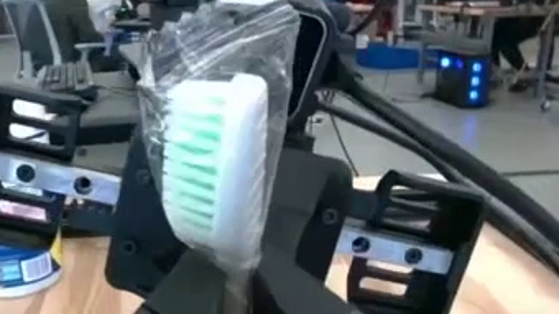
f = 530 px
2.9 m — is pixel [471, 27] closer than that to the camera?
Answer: no
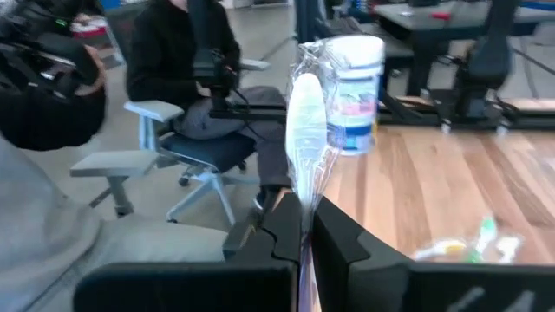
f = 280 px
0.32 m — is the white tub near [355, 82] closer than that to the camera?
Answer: no
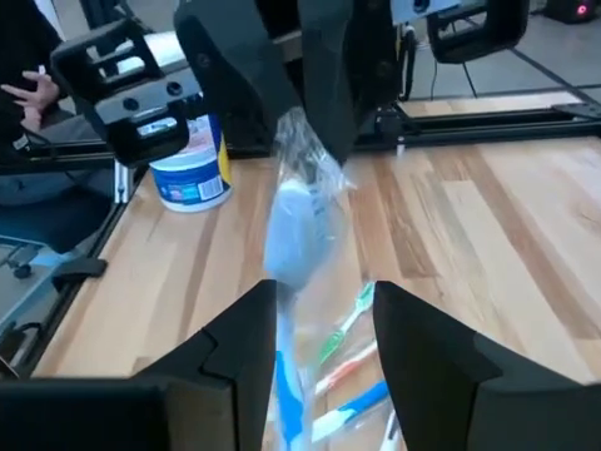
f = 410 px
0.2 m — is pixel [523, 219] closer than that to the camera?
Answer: no
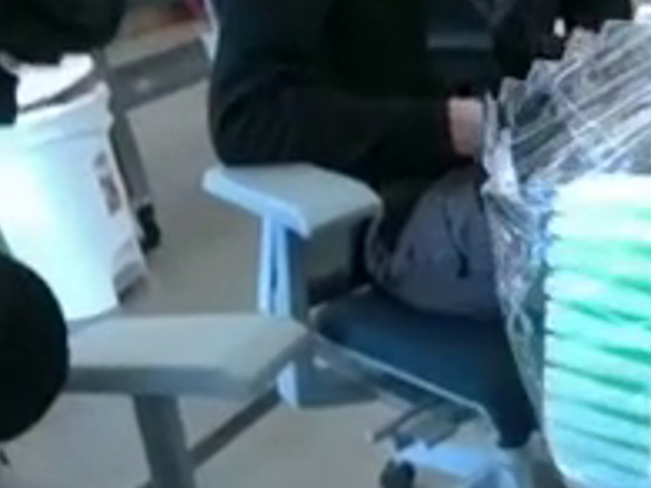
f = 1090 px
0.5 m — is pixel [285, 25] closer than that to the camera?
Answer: no
